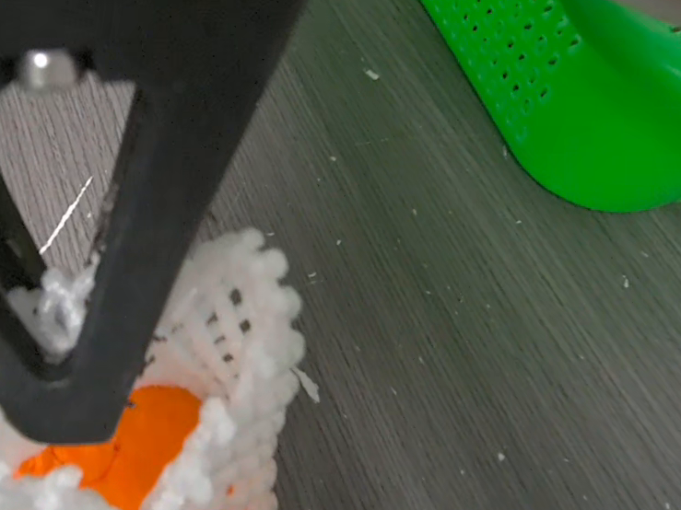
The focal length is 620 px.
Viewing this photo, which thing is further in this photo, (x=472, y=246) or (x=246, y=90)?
(x=472, y=246)

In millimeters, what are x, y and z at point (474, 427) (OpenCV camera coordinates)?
(40, 53, 231)

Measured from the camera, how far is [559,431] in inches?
9.40

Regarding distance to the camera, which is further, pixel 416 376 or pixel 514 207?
pixel 514 207

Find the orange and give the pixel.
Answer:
(151,438)

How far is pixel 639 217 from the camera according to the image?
283 mm

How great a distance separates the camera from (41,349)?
8.7 centimetres

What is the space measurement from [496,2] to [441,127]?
5.2cm

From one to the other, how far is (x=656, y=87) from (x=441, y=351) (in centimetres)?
10.0

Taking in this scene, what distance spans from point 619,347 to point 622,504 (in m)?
0.049

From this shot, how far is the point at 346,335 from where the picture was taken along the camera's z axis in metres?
0.233

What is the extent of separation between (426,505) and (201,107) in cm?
18.5

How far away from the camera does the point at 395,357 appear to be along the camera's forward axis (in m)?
0.234

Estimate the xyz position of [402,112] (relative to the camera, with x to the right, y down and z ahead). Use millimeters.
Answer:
(23, -57, 280)

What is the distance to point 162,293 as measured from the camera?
0.076m

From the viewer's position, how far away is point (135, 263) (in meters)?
0.071

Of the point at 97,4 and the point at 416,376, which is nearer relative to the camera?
the point at 97,4

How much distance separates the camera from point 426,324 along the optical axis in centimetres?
24.2
